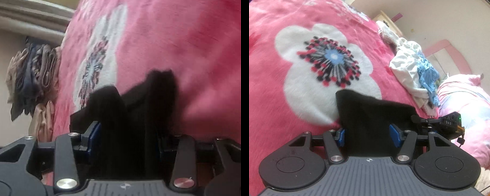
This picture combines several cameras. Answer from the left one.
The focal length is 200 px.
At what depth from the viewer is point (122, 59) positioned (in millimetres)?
233

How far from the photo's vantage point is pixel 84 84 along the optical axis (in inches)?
14.78

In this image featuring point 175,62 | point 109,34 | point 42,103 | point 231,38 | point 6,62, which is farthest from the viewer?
point 6,62

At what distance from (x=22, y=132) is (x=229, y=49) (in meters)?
1.566

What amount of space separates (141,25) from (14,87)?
2.063ft

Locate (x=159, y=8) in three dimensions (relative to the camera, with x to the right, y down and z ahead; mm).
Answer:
(38, -86, 181)

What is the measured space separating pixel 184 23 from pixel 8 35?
1948mm

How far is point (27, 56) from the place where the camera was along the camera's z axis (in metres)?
0.713

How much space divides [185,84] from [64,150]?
0.297 ft

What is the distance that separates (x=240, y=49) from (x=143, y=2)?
15.5 cm

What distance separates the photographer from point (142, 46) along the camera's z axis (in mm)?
198

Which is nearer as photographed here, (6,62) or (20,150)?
(20,150)

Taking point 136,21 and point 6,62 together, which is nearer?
point 136,21

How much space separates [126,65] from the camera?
0.221m

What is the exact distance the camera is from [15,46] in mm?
1652

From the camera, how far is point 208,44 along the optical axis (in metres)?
0.120

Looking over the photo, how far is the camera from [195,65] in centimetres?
12.8

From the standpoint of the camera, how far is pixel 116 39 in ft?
0.890

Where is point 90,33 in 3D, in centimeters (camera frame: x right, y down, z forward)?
(-6.7, -14.2, 42.8)

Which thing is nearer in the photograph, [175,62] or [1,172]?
[1,172]

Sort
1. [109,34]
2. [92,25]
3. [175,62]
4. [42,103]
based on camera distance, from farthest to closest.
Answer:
[42,103]
[92,25]
[109,34]
[175,62]

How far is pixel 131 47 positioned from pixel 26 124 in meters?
1.466

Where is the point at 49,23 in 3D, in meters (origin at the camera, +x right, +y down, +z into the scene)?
(-0.610, -0.621, 1.570)
